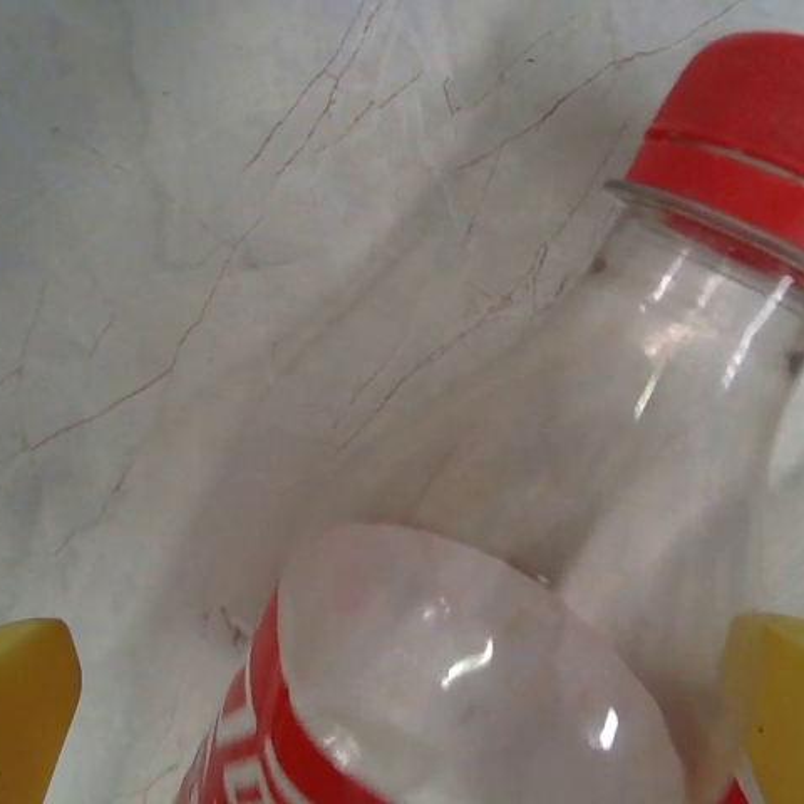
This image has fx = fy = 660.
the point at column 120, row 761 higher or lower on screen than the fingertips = lower
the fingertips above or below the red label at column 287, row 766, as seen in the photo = above
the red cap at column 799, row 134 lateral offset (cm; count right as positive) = 3.7
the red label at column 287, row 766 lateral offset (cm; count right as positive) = -1.3
